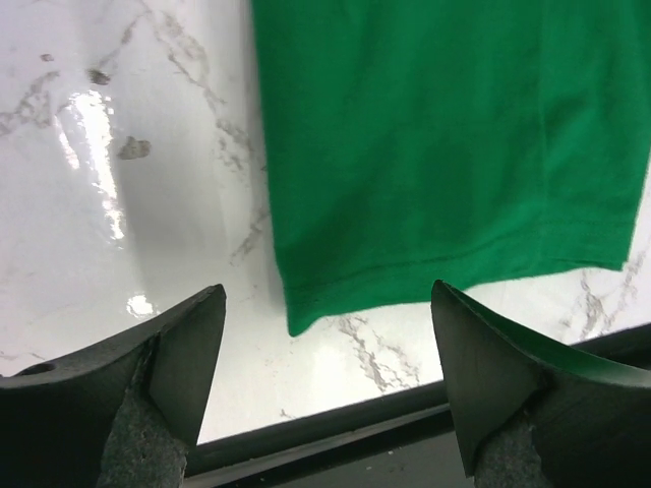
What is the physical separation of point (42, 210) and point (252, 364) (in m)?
0.104

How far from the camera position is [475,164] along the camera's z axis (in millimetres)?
166

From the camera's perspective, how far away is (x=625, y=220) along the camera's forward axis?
206 mm

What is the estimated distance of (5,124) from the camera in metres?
0.126

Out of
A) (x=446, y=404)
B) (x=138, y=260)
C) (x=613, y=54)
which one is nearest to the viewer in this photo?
(x=138, y=260)

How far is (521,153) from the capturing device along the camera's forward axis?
0.168 meters

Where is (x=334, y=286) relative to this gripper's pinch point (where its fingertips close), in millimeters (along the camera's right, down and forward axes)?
(3, -2, 11)

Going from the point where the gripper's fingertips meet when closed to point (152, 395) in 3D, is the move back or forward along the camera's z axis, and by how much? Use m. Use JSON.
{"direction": "back", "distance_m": 0.061}

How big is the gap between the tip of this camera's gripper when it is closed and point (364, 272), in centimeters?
2.1

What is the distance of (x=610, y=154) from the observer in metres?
0.196

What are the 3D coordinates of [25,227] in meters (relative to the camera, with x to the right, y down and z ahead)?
(-0.106, -0.006, 0.137)

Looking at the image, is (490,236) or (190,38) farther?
(490,236)

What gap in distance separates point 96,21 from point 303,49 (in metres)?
0.067

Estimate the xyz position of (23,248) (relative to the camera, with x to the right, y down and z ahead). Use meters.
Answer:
(-0.109, 0.001, 0.139)

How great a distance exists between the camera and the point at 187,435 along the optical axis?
0.110 m

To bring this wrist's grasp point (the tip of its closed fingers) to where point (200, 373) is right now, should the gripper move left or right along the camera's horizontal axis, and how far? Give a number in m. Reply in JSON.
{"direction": "left", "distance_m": 0.038}

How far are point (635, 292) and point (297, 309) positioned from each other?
9.00 inches

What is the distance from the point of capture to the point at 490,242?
0.170 meters

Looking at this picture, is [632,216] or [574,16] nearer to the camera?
[574,16]

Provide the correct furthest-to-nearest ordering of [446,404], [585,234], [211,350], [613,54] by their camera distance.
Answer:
[446,404]
[585,234]
[613,54]
[211,350]

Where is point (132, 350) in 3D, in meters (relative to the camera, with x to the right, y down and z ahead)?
(-0.043, 0.023, 0.086)

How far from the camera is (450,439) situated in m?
0.242

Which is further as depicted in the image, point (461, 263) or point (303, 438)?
point (303, 438)

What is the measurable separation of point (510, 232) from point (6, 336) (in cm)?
20.4

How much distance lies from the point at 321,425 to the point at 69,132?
0.175 m

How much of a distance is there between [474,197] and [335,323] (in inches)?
3.35

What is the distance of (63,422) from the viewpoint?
2.37 inches
